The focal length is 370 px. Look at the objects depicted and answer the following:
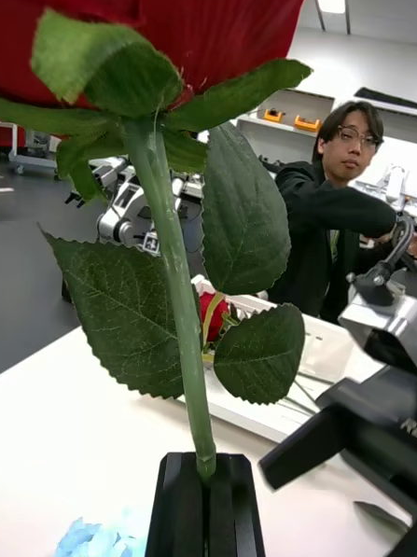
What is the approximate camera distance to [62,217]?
3.797m

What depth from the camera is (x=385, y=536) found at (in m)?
0.449

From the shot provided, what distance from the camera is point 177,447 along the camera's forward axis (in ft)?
1.661

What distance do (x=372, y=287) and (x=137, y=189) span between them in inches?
81.31

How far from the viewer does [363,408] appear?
0.220m

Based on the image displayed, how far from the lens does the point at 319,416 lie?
23.8 cm

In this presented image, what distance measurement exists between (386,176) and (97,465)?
2.483 metres

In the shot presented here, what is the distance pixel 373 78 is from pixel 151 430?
5.664 m

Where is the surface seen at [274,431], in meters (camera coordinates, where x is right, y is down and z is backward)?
(0.096, 0.223, -0.528)

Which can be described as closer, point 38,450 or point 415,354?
point 415,354

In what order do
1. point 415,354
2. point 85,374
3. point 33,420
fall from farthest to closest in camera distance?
point 85,374
point 33,420
point 415,354

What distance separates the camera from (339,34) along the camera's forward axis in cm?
484.7

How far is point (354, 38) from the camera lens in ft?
15.749

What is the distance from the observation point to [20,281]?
2.399 m

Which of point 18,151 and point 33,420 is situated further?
point 18,151

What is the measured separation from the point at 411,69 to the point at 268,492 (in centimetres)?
572.7

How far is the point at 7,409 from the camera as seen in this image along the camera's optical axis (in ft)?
1.644

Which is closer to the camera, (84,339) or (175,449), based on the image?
(175,449)

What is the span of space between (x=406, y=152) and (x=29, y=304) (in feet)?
8.285

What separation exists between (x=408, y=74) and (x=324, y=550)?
5745mm

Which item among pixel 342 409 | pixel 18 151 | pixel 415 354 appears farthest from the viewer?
pixel 18 151

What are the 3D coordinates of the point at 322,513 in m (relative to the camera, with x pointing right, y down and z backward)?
(0.145, 0.300, -0.459)

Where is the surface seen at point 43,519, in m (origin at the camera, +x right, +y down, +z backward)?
(-0.174, 0.255, -0.380)
